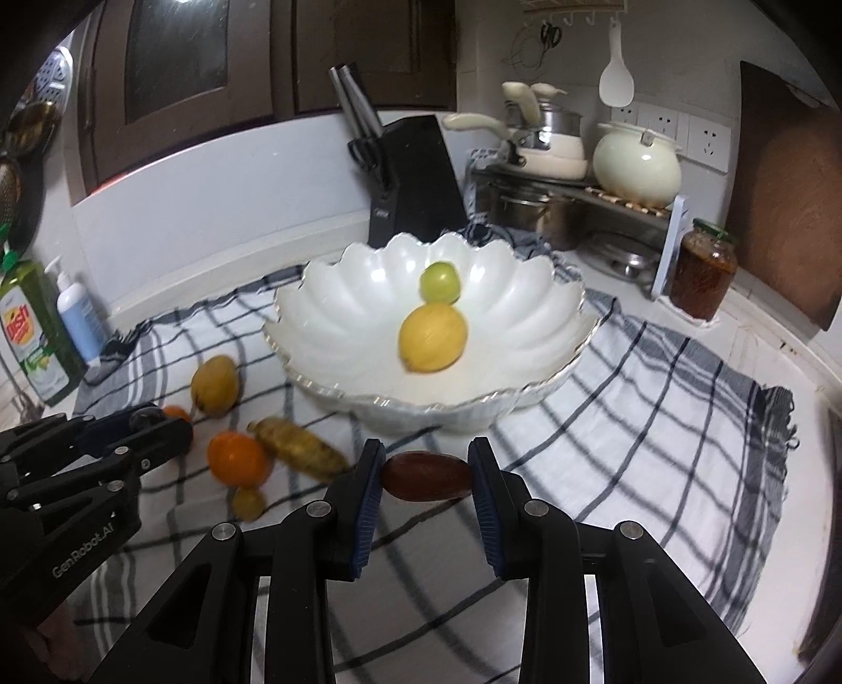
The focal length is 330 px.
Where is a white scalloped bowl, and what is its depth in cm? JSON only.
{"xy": [527, 295], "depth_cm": 33.6}
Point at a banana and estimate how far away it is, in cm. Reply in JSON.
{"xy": [303, 448], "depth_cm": 20.1}
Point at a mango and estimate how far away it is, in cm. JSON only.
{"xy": [214, 384], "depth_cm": 23.7}
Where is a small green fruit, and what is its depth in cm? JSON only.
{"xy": [440, 283], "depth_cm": 34.5}
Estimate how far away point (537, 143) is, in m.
0.436
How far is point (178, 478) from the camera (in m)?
0.197
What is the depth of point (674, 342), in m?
0.304
